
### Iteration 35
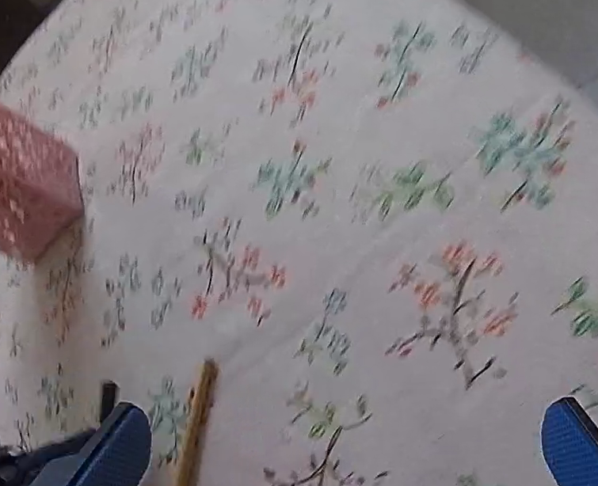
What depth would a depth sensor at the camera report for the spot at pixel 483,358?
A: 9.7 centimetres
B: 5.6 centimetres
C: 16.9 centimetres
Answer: C
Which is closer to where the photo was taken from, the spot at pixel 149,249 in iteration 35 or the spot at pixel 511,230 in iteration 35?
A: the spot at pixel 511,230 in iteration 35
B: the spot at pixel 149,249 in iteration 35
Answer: A
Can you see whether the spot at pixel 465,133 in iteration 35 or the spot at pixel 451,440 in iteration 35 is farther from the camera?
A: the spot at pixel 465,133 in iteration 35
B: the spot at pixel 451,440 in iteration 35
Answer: A

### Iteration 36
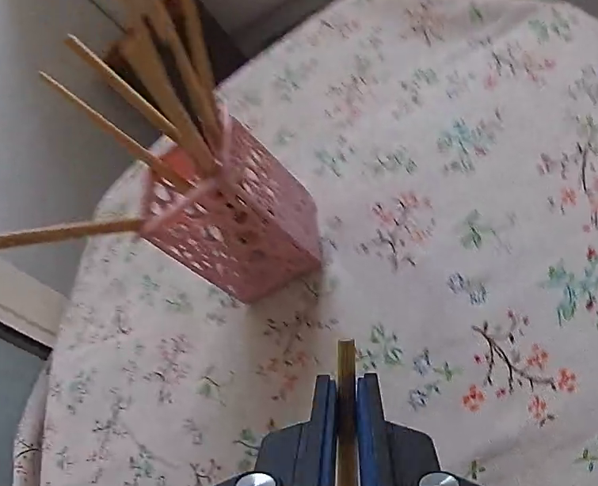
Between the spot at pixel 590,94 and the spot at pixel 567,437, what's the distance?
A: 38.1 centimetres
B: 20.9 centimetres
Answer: B
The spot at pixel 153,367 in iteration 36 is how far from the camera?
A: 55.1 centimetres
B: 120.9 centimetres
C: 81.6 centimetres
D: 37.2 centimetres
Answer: D
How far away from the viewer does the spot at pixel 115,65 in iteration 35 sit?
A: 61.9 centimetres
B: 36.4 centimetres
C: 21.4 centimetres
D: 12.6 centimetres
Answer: B
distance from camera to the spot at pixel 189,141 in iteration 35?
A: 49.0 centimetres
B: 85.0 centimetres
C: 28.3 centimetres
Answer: C
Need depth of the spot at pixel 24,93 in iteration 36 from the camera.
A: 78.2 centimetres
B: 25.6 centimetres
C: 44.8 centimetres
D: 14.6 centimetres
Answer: A
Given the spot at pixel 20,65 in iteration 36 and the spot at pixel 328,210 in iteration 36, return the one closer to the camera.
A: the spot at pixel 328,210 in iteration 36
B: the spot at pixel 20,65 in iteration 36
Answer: A
